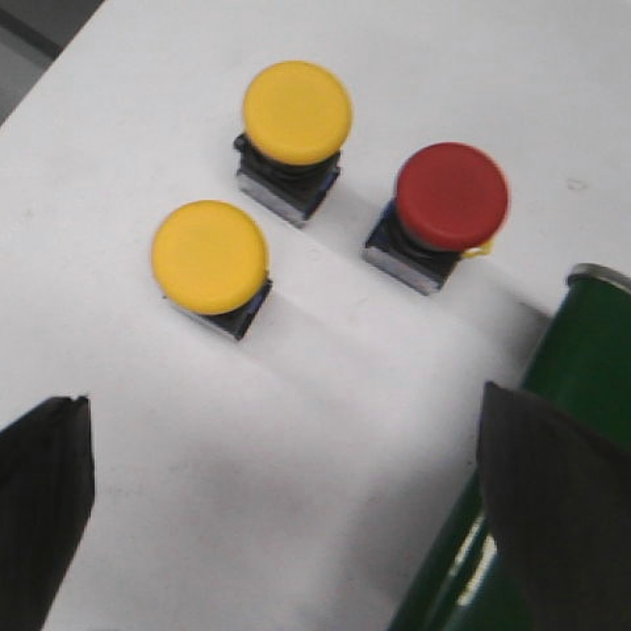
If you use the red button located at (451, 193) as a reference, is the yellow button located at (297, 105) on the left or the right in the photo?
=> left
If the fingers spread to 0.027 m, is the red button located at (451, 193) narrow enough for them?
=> nope
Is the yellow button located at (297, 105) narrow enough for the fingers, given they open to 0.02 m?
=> nope
